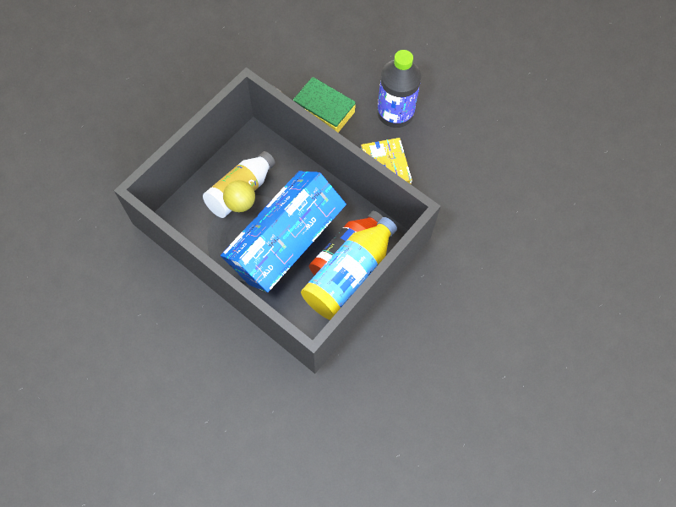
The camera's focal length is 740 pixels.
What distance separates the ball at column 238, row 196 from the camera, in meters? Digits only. 1.133
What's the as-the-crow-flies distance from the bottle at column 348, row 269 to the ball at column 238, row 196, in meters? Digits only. 0.210
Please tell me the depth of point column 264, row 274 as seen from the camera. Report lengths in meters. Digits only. 1.106
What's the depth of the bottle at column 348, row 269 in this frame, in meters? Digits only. 1.074
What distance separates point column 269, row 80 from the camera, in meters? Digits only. 1.351
